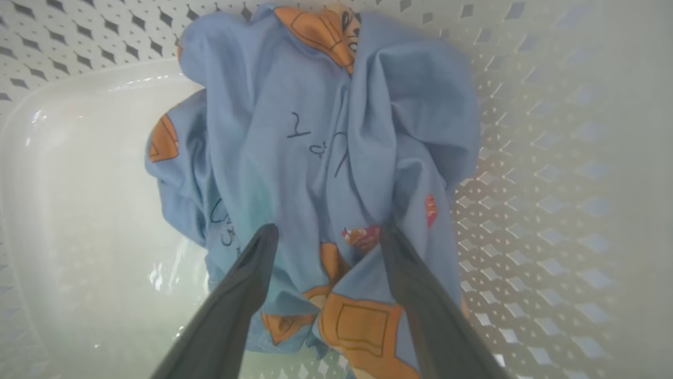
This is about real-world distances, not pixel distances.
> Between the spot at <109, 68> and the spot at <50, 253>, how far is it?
From the spot at <50, 253> to the spot at <109, 68> it is 0.113 meters.
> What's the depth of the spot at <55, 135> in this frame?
The image puts the spot at <55, 135> at a depth of 0.141 meters.
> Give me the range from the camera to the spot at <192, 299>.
The spot at <192, 299> appears at a camera distance of 0.159 meters.
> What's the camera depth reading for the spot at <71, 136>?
In camera coordinates, the spot at <71, 136> has a depth of 0.143 meters.
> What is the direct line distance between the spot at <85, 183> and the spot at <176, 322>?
As the crow flies, the spot at <85, 183> to the spot at <176, 322> is 0.099 meters.
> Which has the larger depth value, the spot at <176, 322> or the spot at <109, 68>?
Of the spot at <176, 322> and the spot at <109, 68>, the more distant from the viewpoint is the spot at <176, 322>.
